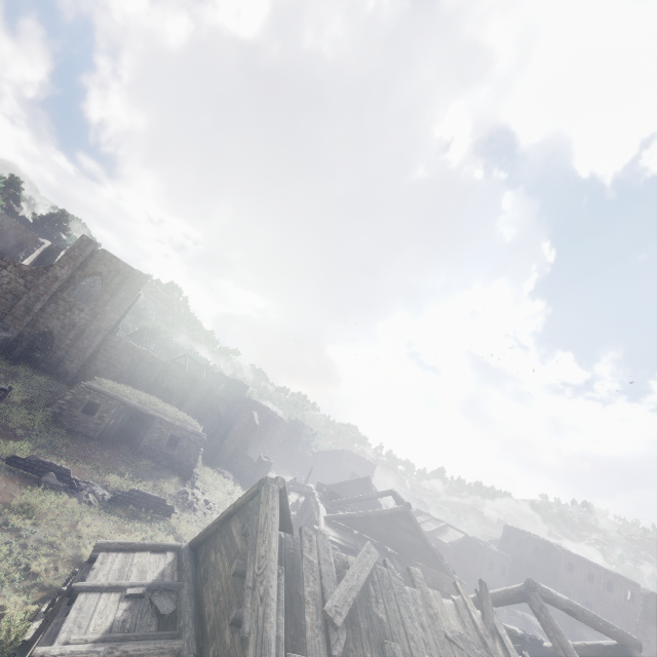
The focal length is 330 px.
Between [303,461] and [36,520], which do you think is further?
[303,461]

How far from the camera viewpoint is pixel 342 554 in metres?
7.31

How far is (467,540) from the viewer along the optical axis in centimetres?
3456

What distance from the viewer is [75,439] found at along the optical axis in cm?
1934

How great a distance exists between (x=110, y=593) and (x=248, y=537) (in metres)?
4.09

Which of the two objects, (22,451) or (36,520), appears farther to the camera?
(22,451)

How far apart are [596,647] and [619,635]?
128 cm

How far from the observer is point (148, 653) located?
5.90 m

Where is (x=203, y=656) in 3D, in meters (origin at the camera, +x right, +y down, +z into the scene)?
(-2.27, 5.98, 5.99)

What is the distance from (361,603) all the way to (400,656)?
1.00 metres

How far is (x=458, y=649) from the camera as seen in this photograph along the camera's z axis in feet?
22.5

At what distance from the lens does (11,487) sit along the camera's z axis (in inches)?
538

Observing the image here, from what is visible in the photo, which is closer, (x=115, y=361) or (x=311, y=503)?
(x=311, y=503)

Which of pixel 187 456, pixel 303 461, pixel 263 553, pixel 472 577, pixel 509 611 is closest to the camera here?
pixel 263 553

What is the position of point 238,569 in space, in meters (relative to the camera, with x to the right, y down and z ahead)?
(-1.59, 4.25, 5.80)

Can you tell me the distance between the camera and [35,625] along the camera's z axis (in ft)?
30.0

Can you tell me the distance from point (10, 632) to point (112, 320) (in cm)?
2410

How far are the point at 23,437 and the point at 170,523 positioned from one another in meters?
8.19

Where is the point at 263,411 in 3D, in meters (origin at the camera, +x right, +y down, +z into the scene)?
(-11.31, 14.34, 57.00)

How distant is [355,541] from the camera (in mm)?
18297

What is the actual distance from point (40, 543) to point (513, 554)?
46121 millimetres

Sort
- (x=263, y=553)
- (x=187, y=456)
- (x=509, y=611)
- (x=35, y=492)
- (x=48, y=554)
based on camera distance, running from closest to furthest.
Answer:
1. (x=263, y=553)
2. (x=48, y=554)
3. (x=35, y=492)
4. (x=187, y=456)
5. (x=509, y=611)

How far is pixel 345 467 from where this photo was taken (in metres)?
66.1
